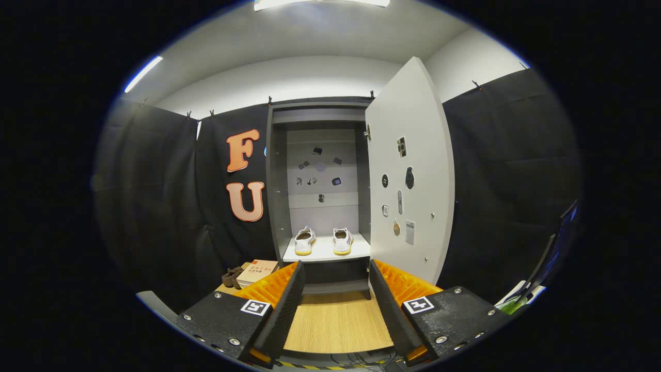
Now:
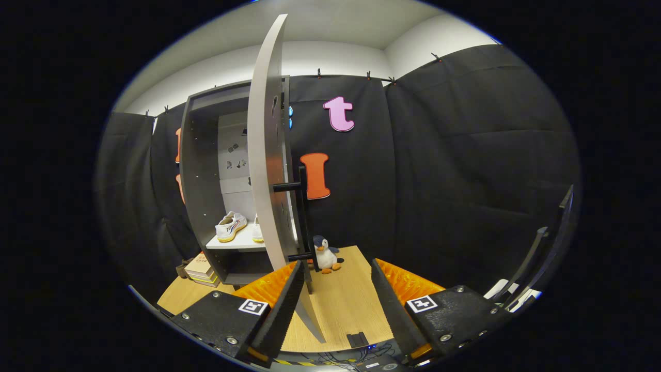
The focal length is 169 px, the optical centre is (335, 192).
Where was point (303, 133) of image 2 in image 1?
hidden
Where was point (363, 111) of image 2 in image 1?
hidden
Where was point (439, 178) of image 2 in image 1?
[479, 199]
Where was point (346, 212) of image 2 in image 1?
hidden
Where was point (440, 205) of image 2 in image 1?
[478, 222]
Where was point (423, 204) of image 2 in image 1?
[464, 222]
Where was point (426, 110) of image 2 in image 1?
[469, 138]
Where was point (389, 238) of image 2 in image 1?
hidden
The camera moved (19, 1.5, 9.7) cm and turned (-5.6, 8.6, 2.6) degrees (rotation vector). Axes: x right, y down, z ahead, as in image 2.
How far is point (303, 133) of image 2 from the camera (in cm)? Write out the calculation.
In image 1: hidden, so can't triangulate
Depth ≈ 89.9 cm
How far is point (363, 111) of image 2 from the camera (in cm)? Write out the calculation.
In image 1: hidden, so can't triangulate
Depth ≈ 93.3 cm
